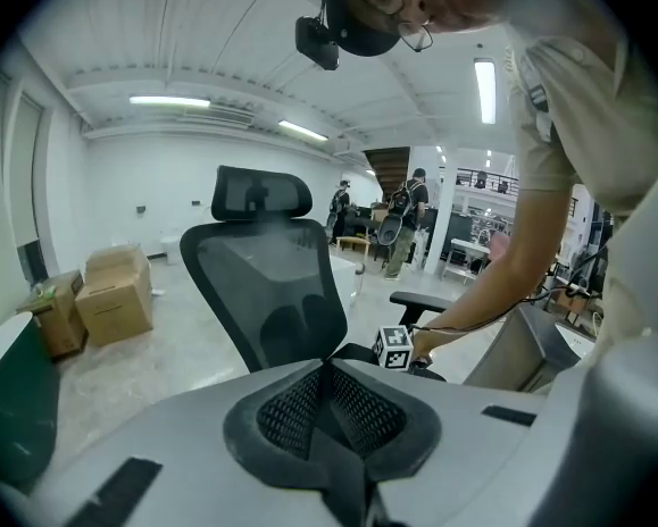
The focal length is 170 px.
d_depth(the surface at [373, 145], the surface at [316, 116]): 0.94 metres
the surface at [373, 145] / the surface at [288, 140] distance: 1.73 metres
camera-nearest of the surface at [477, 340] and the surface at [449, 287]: The surface at [477, 340]
